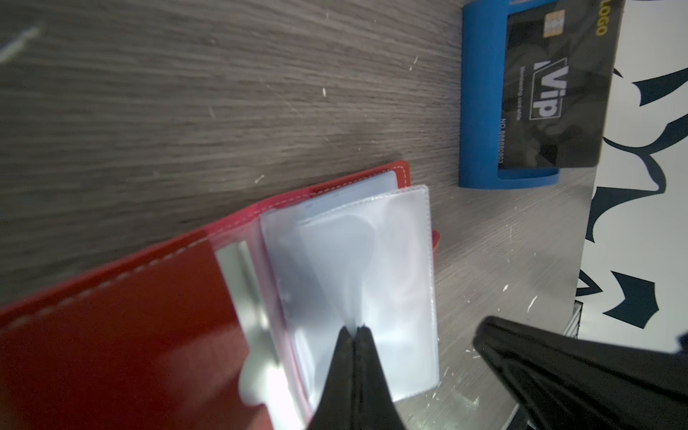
Checking: how far is the dark VIP credit card at (551, 93) from the spot at pixel (73, 399)? Use a full sentence. Answer: A straight line from the dark VIP credit card at (551, 93) to the spot at pixel (73, 399) would be 233 mm long.
By what amount is the spot at pixel (545, 250) deeper than the spot at pixel (321, 37)? Use a full sentence. Answer: The range offset of the spot at pixel (545, 250) beyond the spot at pixel (321, 37) is 235 mm.
Find the distance between the spot at pixel (109, 228) and the camera. Use a full sentence. Answer: The scene depth at the spot at pixel (109, 228) is 65 mm.
Going by depth from the camera, is the dark VIP credit card at (551, 93) the nearer one relative to the spot at pixel (562, 252)? Return a boolean. Answer: true
Where along the depth axis is the spot at pixel (297, 151), counting from the camera? Use a full sentence. Answer: In this image, the depth of the spot at pixel (297, 151) is roughly 93 mm.
Give the depth of the spot at pixel (235, 298) relative to the camera. Use a full sentence. Answer: The scene depth at the spot at pixel (235, 298) is 85 mm.
